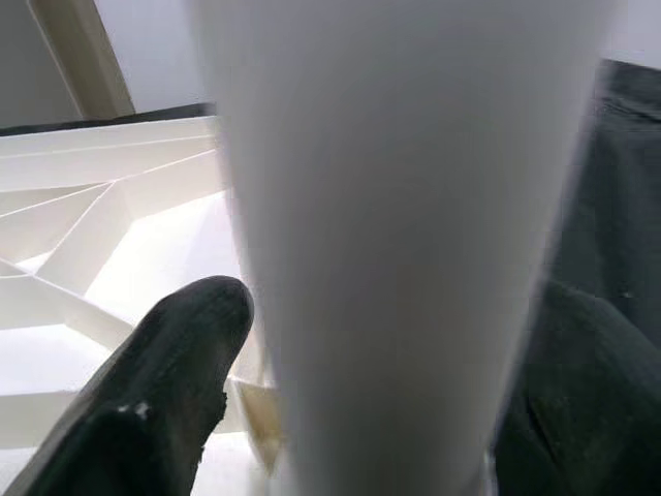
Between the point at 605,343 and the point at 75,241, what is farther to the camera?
the point at 75,241

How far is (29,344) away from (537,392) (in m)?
0.20

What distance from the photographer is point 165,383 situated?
61 millimetres

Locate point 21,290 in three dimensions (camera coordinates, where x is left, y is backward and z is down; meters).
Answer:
(0.137, -0.184, 0.021)

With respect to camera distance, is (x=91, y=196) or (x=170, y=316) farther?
(x=91, y=196)

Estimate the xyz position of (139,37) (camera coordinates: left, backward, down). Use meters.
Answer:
(0.208, -0.452, -0.224)

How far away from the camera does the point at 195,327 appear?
0.237 feet

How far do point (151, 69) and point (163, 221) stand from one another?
29.4 centimetres

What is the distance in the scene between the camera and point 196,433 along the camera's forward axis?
7.1 centimetres

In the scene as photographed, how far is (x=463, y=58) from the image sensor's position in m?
0.05

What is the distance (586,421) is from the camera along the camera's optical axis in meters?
0.07

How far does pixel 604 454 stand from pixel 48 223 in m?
0.28

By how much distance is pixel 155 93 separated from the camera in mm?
477

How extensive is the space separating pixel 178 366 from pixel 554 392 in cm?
6.4

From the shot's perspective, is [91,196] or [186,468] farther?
[91,196]

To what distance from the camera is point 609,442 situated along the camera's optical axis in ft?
0.20

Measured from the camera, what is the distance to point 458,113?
0.05 meters
